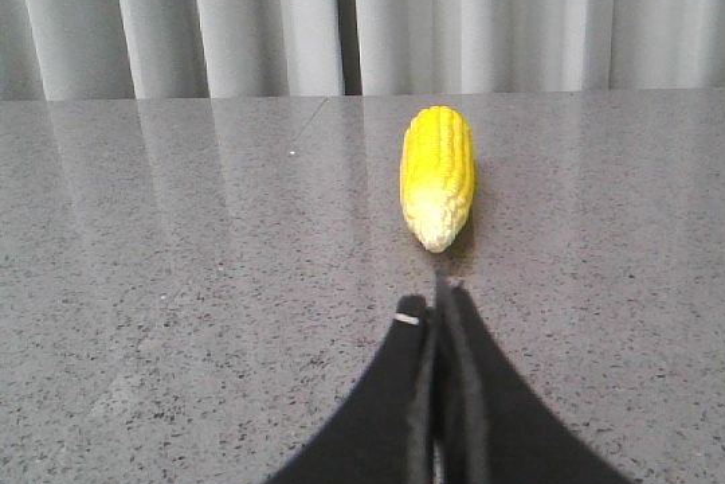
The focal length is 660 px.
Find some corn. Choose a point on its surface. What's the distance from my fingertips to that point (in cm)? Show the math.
Where the fingertips would meet: at (442, 343), depth ≈ 11.7 cm
Corn: at (439, 176), depth ≈ 38.2 cm
Ahead = object depth - fingertip depth = 38.2 - 11.7 = 26.5 cm
Right of the fingertips ≈ 0.5 cm
Down from the fingertips ≈ -2.3 cm
Total distance = sqrt(ahead^2 + right^2 + down^2) = sqrt(26.5^2 + 0.5^2 + (-2.3)^2) = 26.6 cm
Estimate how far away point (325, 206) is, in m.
0.45
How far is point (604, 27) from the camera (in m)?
0.72
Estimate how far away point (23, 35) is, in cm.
75.6
